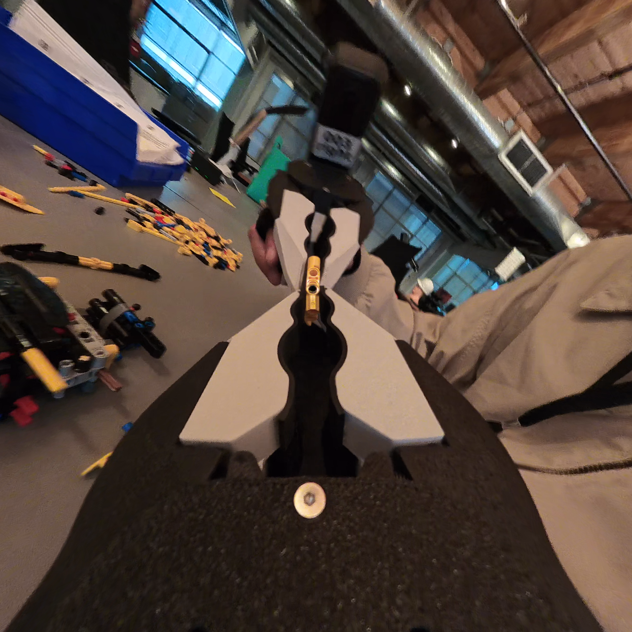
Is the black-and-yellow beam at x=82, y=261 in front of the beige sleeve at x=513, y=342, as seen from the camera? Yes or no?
yes
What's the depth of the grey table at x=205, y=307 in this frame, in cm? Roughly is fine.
Around 31 cm.
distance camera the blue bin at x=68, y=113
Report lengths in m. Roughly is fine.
Depth: 0.36 m.
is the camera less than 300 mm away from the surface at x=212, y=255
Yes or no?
no
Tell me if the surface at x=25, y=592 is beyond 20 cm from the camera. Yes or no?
no
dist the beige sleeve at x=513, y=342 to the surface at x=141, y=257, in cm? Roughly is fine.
Somewhere around 45 cm.
